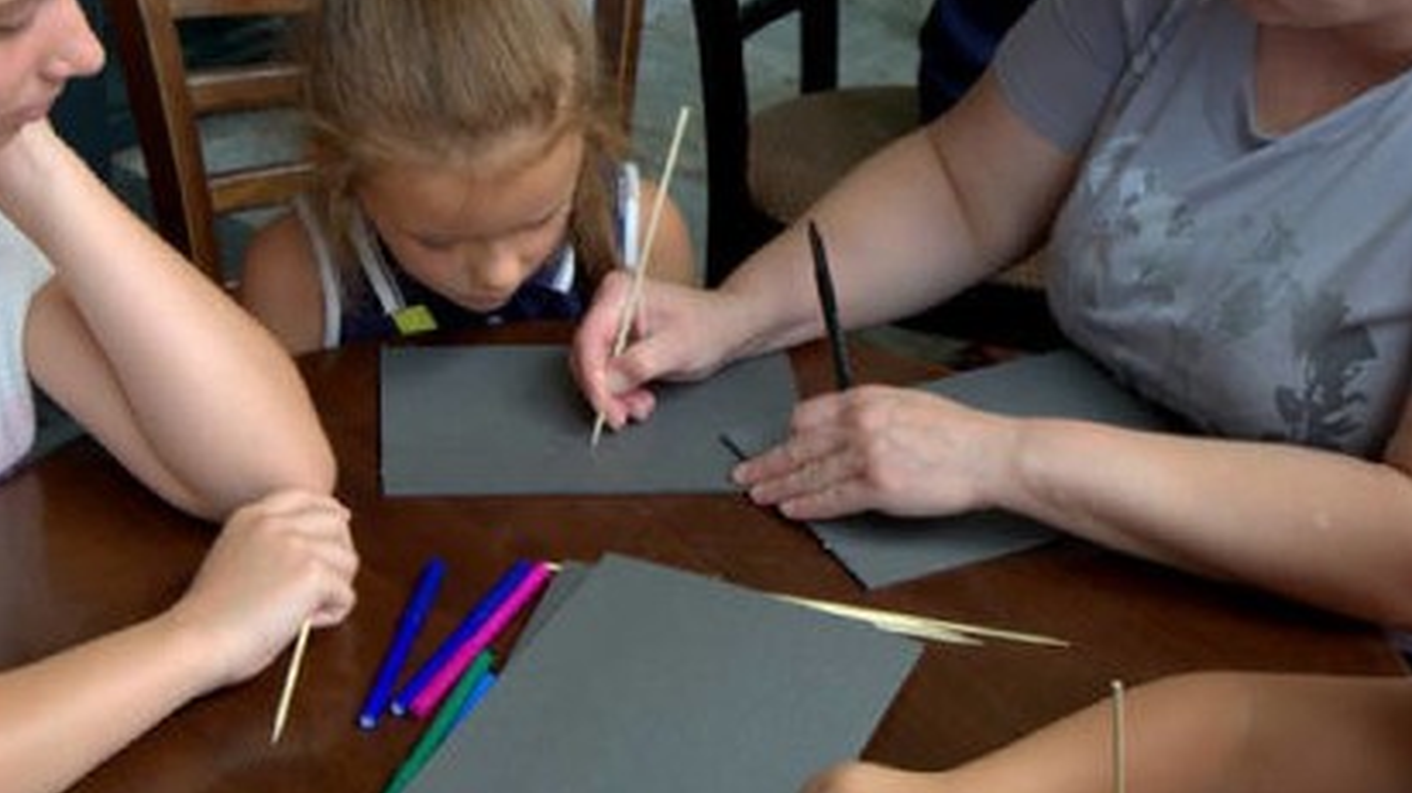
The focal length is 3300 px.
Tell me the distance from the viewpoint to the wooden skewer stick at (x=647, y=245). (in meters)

1.852 m

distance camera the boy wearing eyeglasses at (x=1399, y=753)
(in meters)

1.482 m

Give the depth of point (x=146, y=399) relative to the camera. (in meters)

1.706 m

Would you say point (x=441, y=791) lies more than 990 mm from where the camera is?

yes

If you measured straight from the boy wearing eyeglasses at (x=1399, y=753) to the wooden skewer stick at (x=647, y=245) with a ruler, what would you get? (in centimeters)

55.3 cm

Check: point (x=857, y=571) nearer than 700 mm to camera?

no

